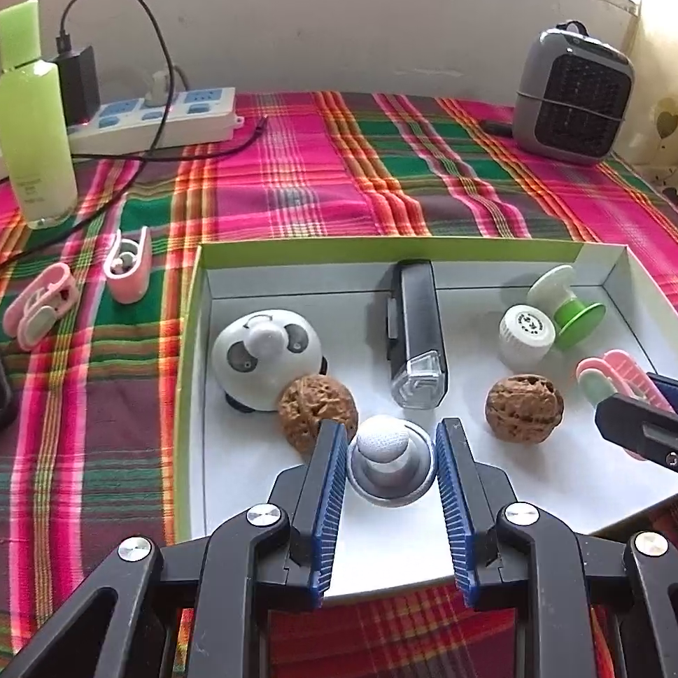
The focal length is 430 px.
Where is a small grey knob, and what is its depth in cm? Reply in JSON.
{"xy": [390, 463], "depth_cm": 10.5}
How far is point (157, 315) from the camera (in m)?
0.19
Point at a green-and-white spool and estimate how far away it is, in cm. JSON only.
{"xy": [569, 302], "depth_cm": 20.3}
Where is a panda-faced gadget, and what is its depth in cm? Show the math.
Position in the image: (268, 355)
Edges: (222, 391), (309, 322)
Size in pixels = √((309 − 222)² + (391 − 322)²) = 111 px
Real size ≈ 4.5 cm
Distance from the camera = focal length × real size / size in pixels = 430 × 4.5 / 111 = 17.4 cm
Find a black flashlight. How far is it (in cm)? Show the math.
Position in the image: (416, 330)
Edges: (387, 338), (441, 332)
Size in pixels = √((441 − 387)² + (338 − 332)²) = 54 px
Real size ≈ 2.2 cm
Distance from the camera = focal length × real size / size in pixels = 430 × 2.2 / 54 = 17.5 cm
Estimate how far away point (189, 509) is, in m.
0.12
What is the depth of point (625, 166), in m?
0.45
